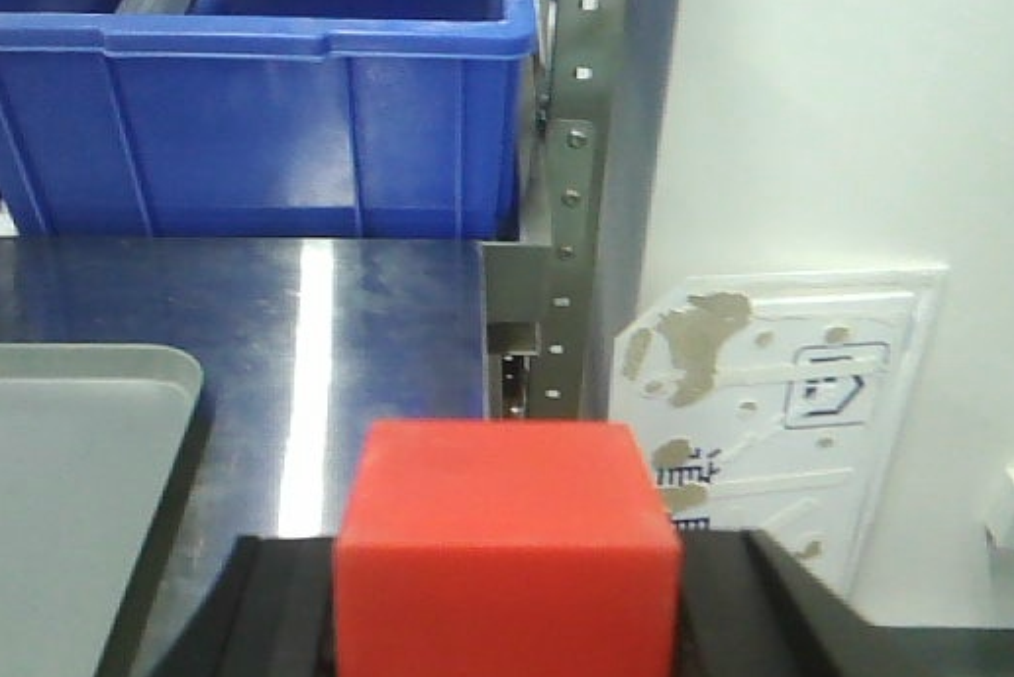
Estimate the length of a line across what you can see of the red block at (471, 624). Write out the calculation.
Physical size ≈ 3.1 cm
Edges: (338, 624), (673, 624)
Size in pixels = 673 - 338 = 335 px
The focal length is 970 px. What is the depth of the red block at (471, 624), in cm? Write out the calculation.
Distance = focal length * physical size / size in pixels = 970 * 3.1 / 335 = 9.0 cm
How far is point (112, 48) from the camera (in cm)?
52.6
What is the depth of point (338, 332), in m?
0.529
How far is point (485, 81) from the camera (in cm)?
56.0
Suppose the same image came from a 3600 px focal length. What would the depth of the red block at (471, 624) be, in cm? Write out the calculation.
Distance = focal length * physical size / size in pixels = 3600 * 3.1 / 335 = 33.3 cm
